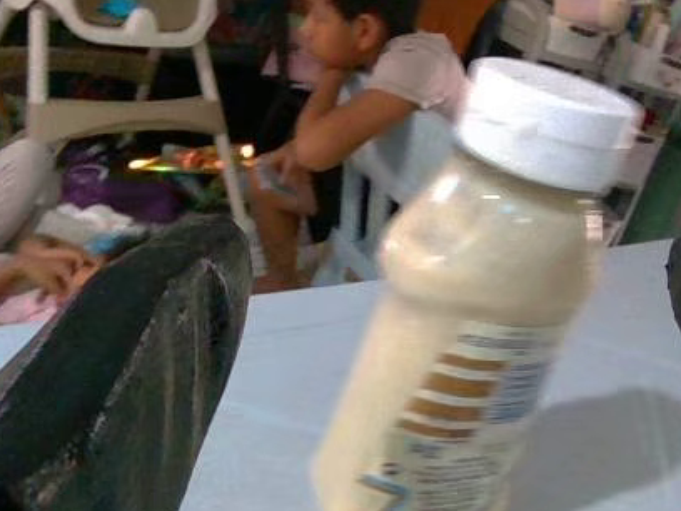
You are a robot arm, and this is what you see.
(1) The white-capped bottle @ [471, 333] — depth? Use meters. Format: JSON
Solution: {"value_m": 0.159}
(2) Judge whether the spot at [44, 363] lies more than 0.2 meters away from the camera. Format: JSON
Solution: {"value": false}
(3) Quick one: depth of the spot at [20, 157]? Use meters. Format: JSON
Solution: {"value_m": 1.046}
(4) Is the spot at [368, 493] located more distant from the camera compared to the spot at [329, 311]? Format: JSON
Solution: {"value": false}
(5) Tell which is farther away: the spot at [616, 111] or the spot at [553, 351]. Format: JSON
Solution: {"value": "spot at [553, 351]"}
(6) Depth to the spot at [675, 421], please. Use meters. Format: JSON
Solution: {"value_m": 0.303}
